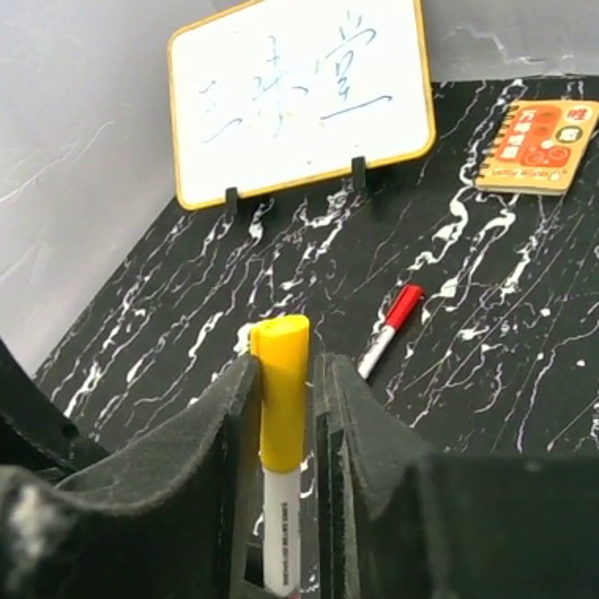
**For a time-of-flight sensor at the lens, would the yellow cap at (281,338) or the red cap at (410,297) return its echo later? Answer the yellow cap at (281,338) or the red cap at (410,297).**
the red cap

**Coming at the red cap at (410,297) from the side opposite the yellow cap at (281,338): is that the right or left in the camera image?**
right

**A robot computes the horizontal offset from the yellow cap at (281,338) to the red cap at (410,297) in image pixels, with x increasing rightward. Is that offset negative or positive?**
positive

